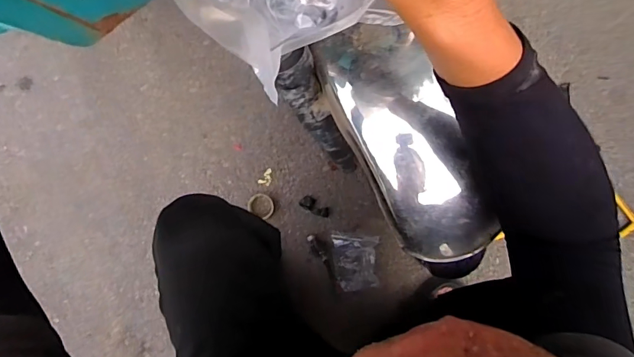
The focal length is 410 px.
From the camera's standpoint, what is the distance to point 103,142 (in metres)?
0.898

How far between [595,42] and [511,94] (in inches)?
31.09

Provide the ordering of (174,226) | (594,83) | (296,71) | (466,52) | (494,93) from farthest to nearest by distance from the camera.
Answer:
(594,83), (174,226), (296,71), (494,93), (466,52)

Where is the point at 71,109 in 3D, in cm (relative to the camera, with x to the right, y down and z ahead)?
(-54.0, -15.3, 90.4)

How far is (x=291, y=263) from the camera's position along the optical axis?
0.850 metres

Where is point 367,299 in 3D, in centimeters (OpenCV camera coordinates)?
(10.4, 25.0, 84.4)

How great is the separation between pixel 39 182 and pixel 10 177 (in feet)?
0.258

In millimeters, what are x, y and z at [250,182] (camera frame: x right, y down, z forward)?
(-141, 9, 869)

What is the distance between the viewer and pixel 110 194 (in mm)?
886

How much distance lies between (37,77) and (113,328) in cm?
58.6

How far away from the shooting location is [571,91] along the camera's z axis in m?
0.833

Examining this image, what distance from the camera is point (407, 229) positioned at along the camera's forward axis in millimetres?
397

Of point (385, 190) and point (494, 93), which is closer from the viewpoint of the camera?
point (494, 93)

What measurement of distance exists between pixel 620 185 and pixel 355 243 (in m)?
0.544

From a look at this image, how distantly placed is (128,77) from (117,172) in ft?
0.690

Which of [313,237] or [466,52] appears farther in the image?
[313,237]

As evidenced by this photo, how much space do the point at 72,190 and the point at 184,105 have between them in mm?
311

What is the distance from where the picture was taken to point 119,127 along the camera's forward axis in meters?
0.896

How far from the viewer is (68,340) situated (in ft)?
2.935

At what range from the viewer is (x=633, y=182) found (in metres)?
0.822

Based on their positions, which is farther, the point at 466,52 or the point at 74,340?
the point at 74,340

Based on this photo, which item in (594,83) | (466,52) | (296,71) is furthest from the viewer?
(594,83)

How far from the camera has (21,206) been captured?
92.8 cm
